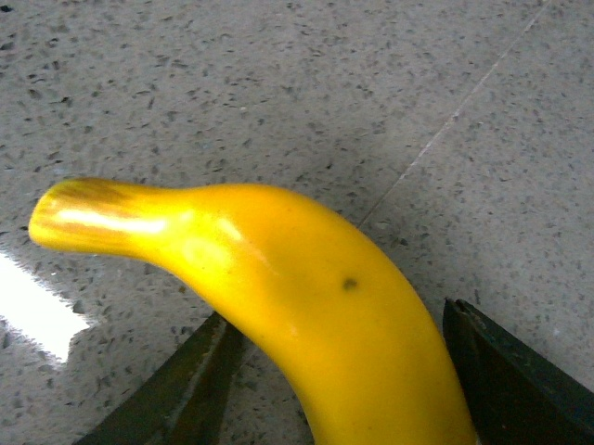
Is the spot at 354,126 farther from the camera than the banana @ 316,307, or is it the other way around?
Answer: the spot at 354,126
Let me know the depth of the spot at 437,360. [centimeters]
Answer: 8.1 cm
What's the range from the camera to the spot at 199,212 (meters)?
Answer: 0.080 m
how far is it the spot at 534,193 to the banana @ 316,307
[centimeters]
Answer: 11.9 cm
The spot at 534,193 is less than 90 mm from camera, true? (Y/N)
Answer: N
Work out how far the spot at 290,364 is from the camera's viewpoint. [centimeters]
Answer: 7.9 cm
